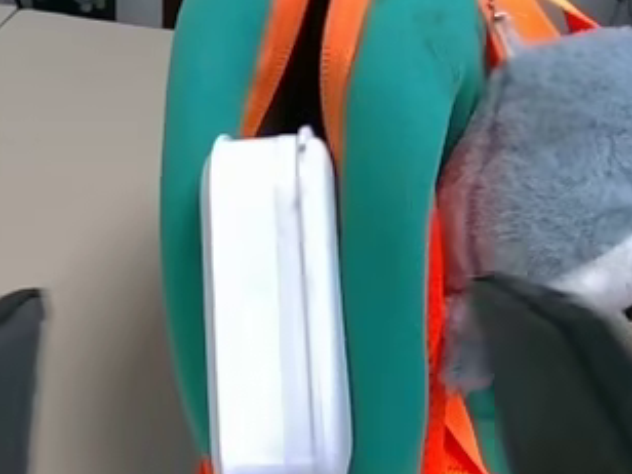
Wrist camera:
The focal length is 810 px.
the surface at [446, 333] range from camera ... 21.3 centimeters
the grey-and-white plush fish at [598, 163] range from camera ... 20.3 centimeters
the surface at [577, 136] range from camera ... 20.7 centimeters
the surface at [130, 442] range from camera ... 37.2 centimeters
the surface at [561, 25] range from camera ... 25.3 centimeters
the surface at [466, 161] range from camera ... 21.6 centimeters
